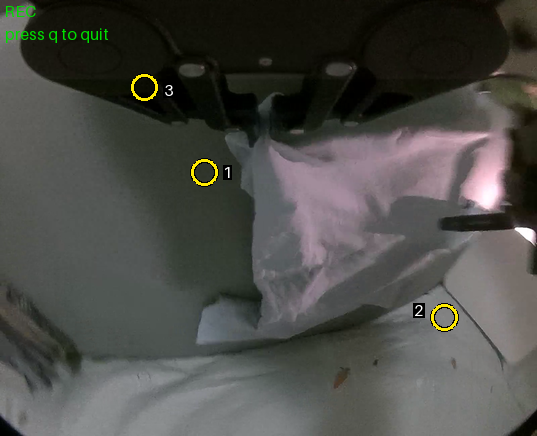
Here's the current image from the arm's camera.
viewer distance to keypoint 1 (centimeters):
25.9
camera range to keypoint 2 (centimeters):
73.3
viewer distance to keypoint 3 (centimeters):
6.5
